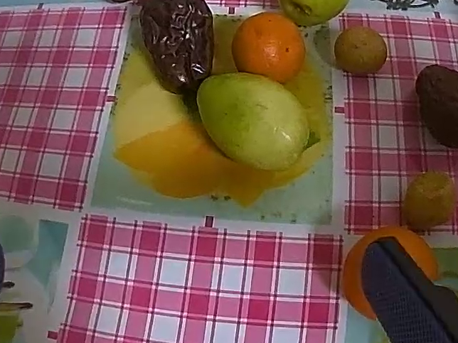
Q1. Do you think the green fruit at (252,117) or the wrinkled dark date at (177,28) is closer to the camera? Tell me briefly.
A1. the green fruit

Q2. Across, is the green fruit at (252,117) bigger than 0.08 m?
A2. No.

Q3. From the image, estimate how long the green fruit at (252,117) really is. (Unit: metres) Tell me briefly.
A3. It measures roughly 0.051 m.

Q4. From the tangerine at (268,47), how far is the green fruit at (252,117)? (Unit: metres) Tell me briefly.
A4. About 0.039 m.

